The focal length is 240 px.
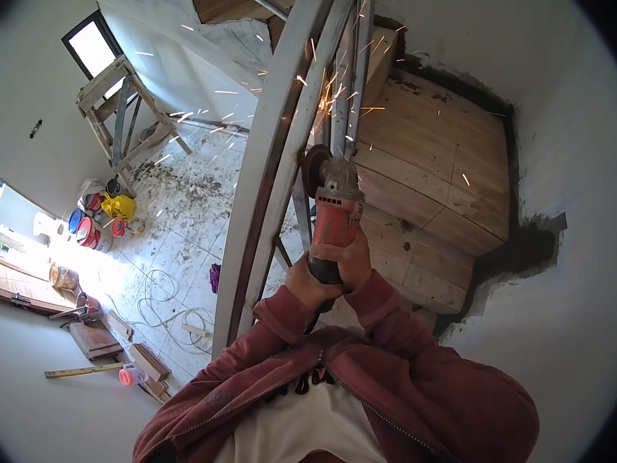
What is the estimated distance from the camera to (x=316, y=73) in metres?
0.290

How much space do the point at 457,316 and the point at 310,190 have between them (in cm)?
91.0

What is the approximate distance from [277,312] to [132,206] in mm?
2524

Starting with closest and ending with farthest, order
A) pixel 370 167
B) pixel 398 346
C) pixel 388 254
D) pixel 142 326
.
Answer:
pixel 398 346, pixel 370 167, pixel 388 254, pixel 142 326

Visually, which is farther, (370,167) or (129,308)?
(129,308)

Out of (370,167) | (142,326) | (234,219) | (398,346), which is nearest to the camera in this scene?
(234,219)

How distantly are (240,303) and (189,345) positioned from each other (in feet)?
5.507

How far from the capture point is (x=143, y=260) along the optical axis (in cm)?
187.6

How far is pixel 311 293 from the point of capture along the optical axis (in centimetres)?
33.7

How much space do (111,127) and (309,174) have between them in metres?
2.486

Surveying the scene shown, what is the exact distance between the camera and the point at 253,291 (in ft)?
1.439

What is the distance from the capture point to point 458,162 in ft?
2.634

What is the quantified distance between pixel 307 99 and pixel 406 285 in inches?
31.93

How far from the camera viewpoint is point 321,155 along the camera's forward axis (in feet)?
1.232

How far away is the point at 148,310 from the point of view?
5.607 feet

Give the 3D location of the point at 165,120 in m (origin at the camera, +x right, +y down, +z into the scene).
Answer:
(-1.400, -1.101, 1.843)

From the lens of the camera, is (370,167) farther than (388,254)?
No

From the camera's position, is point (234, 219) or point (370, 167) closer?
point (234, 219)

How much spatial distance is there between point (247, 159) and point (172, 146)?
2803 mm

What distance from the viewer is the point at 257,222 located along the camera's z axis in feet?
0.955

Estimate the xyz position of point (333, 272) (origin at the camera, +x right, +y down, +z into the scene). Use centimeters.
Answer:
(3.8, 6.1, 35.1)

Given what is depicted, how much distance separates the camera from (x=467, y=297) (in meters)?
0.837

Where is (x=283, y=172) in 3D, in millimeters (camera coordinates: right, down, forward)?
(-37, -88, 349)
